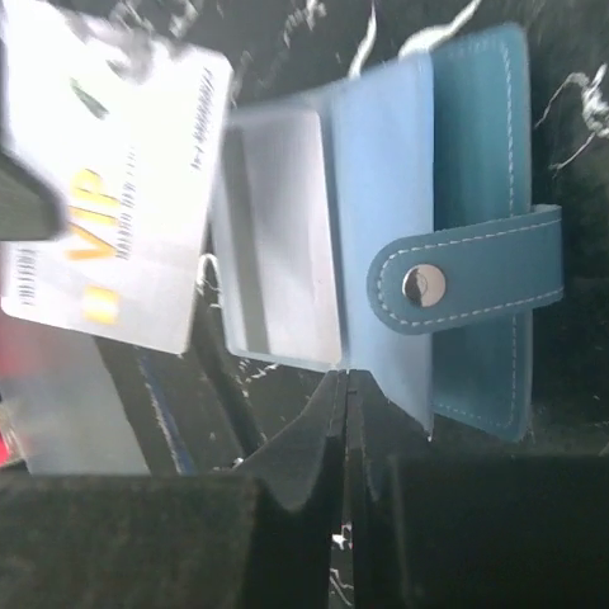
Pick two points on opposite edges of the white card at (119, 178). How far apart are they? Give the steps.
True size ≈ 4.9 cm
Opposite edges: (23, 163), (209, 193)
Apparent size = √((209 - 23)² + (193 - 163)²) = 188 px
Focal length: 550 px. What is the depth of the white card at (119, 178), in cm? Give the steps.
Depth = focal length · true size / apparent size = 550 · 4.9 / 188 = 14.3 cm
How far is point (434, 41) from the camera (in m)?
0.16
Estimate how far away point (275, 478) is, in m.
0.07
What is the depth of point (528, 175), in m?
0.13
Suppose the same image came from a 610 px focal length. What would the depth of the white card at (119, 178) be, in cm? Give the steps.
Depth = focal length · true size / apparent size = 610 · 4.9 / 188 = 15.9 cm
